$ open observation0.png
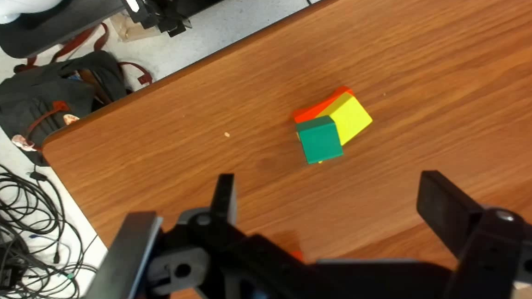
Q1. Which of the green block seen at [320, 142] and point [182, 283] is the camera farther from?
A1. green block seen at [320, 142]

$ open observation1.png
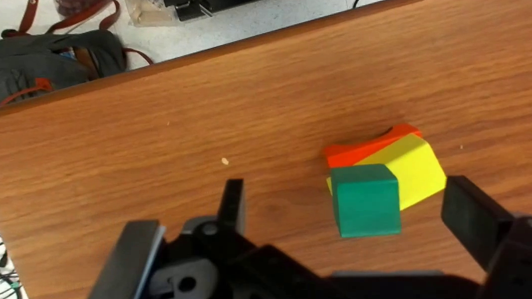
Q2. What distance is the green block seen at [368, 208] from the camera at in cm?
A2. 16.4

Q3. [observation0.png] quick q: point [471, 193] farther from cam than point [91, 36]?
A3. no

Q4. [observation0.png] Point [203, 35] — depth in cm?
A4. 104.1

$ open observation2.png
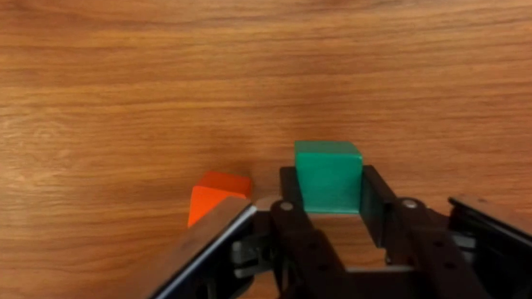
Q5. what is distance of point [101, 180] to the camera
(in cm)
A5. 23.1

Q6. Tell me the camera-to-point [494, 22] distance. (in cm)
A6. 18.5

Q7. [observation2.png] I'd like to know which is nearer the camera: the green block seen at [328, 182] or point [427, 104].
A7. green block seen at [328, 182]

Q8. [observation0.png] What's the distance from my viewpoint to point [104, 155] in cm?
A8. 36.6

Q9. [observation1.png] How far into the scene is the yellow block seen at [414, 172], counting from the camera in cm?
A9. 19.2

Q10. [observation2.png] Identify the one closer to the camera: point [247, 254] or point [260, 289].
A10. point [247, 254]

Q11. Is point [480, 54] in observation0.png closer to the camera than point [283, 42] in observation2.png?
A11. no

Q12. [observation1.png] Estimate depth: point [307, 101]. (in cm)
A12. 25.1

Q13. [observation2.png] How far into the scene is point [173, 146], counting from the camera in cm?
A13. 22.0

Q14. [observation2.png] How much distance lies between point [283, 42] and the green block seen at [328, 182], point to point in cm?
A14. 8.6

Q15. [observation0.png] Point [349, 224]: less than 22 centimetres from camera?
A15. no

